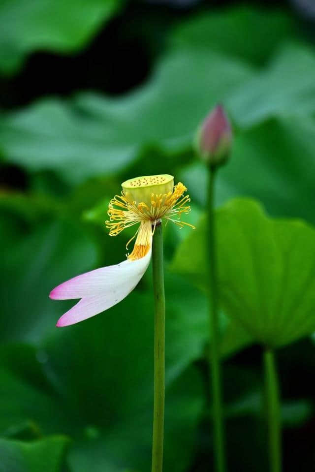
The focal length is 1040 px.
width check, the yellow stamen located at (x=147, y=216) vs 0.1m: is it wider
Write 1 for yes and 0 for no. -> 0
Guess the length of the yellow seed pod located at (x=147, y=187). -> 0.04m.
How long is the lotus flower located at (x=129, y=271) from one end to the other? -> 0.14m.
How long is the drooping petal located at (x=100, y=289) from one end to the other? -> 0.08m.
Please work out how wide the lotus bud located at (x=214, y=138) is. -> 0.04m.
